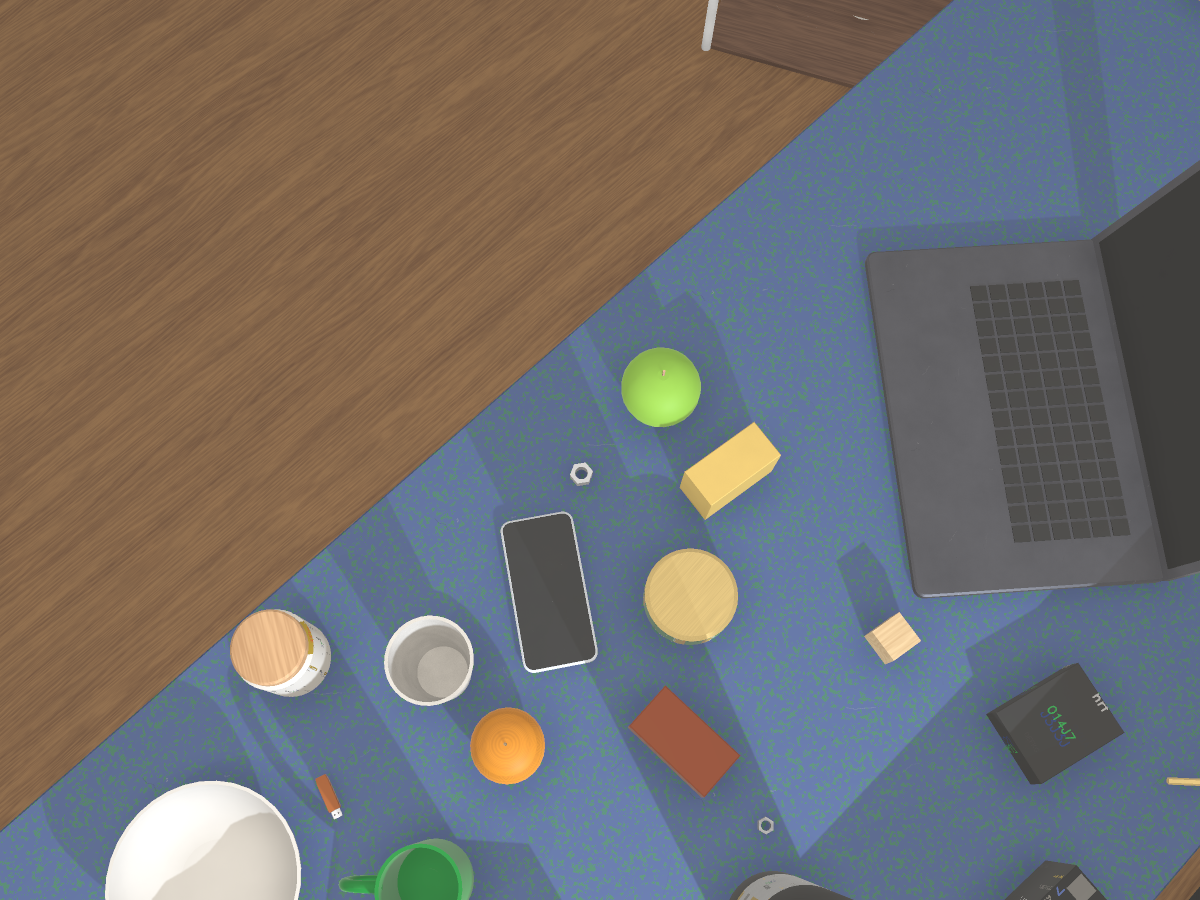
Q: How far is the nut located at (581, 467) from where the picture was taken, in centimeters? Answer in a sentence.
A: From the viewpoint of this photo, the nut located at (581, 467) is 110.7 cm away.
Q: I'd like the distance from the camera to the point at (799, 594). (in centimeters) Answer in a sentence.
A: The camera is separated from the point at (799, 594) by 108.3 cm.
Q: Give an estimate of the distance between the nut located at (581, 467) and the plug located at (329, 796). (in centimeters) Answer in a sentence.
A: The distance of the nut located at (581, 467) from the plug located at (329, 796) is about 37.4 cm.
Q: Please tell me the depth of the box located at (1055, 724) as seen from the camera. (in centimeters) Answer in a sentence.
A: In camera coordinates, the box located at (1055, 724) has a depth of 102.5 cm.
